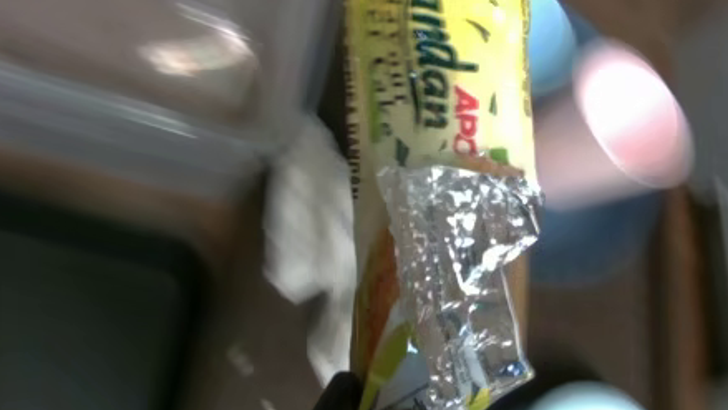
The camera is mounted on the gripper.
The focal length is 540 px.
what is distance of the spot at pixel (601, 291) to the camera
(in cm) No need to be exact. Digits only.
Answer:
37
Give the depth of the spot at pixel (70, 32) relative to the camera. (in cm) No need to be exact. Digits only.
Answer:
29
What's the distance from my viewpoint to the spot at pixel (85, 185), in cm? No need to be exact. Digits only.
Answer:
27
